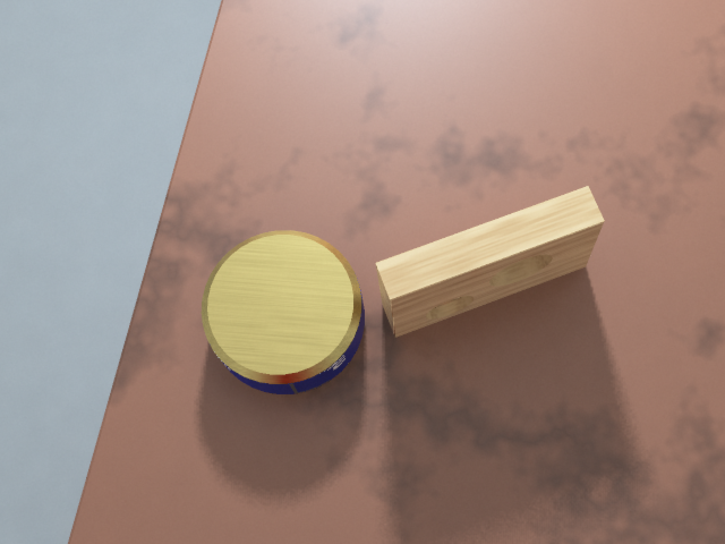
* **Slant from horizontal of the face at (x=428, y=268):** 0°
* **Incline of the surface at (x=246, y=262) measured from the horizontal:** 0°
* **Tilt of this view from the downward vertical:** 19°
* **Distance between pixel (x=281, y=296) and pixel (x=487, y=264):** 4.5 inches
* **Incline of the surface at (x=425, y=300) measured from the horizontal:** 90°
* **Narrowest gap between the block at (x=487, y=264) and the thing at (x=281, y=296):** 0.4 inches
